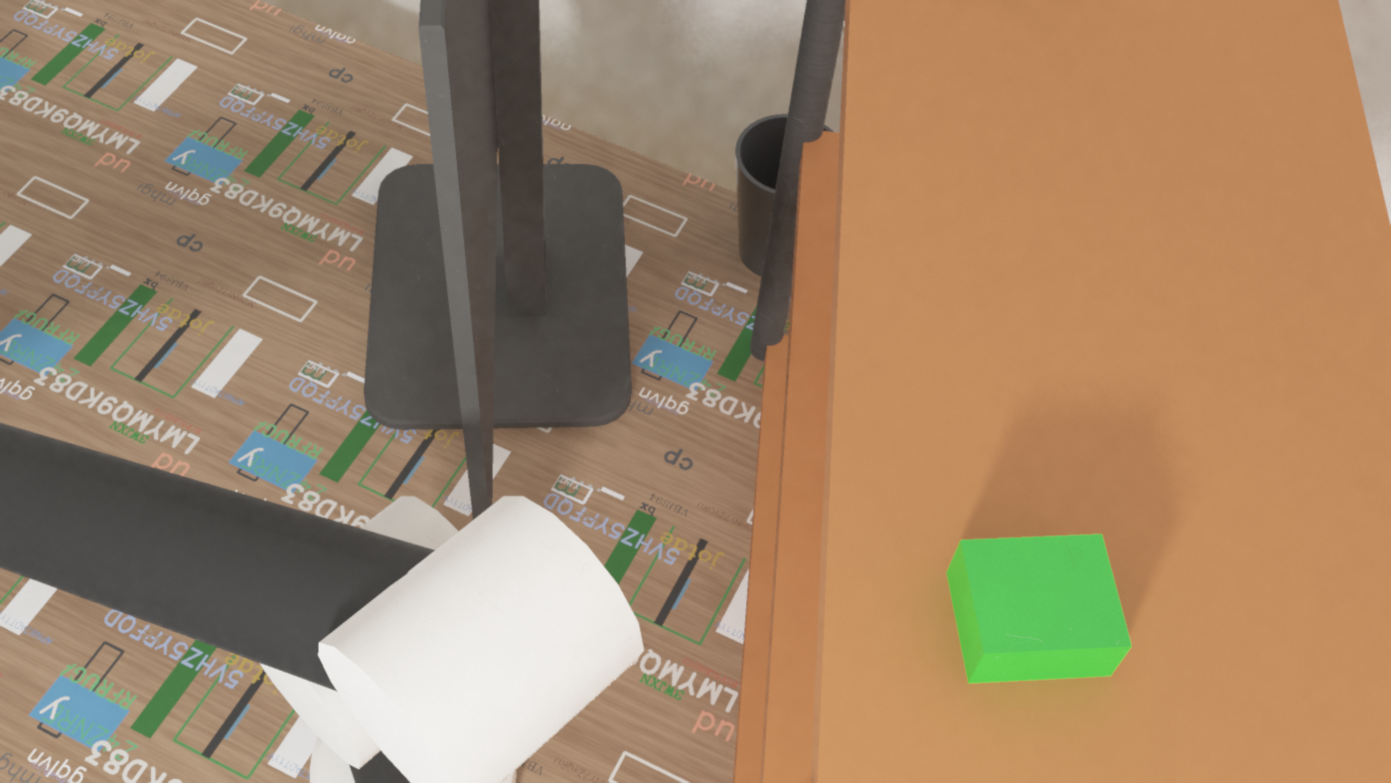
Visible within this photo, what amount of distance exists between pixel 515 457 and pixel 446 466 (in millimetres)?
43

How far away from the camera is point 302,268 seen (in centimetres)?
101.8

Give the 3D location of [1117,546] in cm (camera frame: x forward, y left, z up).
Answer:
(47.8, -13.4, -4.9)

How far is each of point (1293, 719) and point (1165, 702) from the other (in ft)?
0.125

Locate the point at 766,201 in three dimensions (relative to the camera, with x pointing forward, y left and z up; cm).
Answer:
(96.5, -4.5, 12.2)

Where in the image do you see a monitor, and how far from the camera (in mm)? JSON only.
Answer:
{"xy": [536, 317], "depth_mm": 996}

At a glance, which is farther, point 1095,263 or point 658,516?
point 658,516

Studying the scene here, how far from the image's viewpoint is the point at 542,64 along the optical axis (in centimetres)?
121.8

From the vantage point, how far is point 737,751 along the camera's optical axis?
0.828 meters

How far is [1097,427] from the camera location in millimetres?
504

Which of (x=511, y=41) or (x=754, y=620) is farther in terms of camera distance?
(x=754, y=620)

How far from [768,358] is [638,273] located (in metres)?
0.118

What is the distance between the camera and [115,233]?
1.025 meters

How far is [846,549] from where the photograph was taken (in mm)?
471

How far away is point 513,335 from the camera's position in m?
0.986

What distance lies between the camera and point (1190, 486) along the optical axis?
0.493 m

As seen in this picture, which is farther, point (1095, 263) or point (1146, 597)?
point (1095, 263)

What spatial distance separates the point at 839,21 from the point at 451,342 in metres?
0.353
